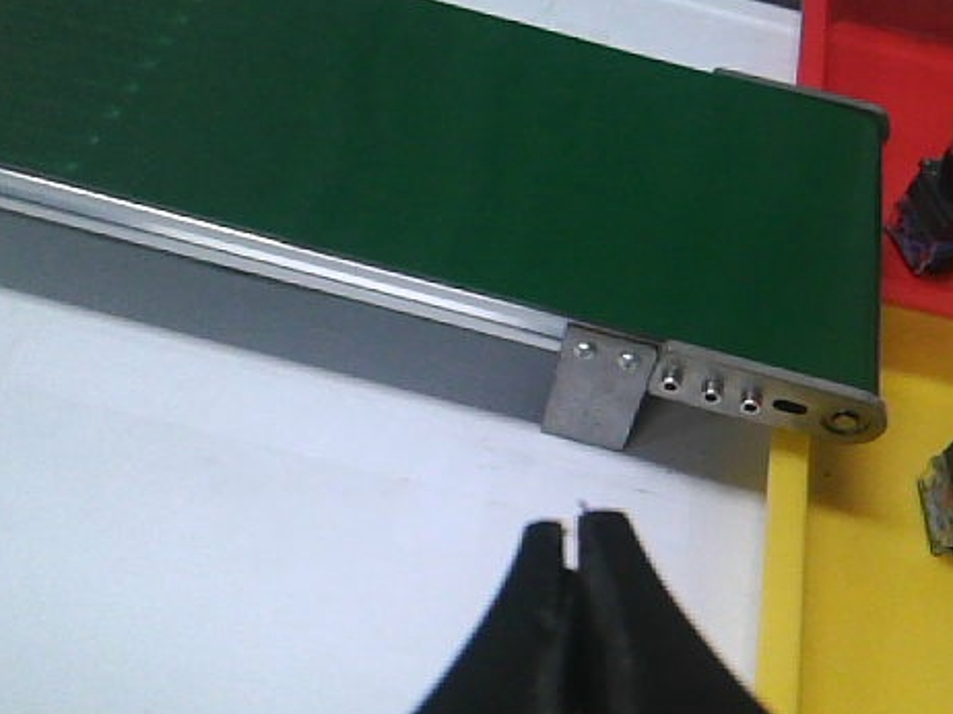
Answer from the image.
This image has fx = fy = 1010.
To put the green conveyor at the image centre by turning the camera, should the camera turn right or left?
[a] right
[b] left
b
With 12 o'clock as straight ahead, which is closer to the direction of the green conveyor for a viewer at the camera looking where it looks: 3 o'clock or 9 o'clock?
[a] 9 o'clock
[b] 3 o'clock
a
